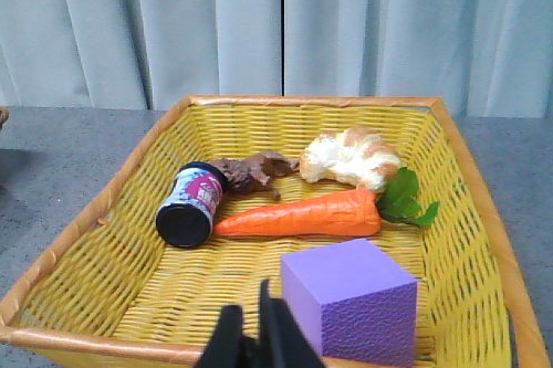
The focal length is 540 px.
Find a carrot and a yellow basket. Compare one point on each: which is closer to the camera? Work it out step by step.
Carrot: pixel (345, 212), depth ≈ 45.6 cm
Yellow basket: pixel (120, 306), depth ≈ 38.9 cm
Compare the depths: 38.9 < 45.6
Closer: yellow basket
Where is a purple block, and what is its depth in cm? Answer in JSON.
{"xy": [348, 295], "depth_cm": 29.2}
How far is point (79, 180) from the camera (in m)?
0.597
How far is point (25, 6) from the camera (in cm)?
73.0
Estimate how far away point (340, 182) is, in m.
0.542
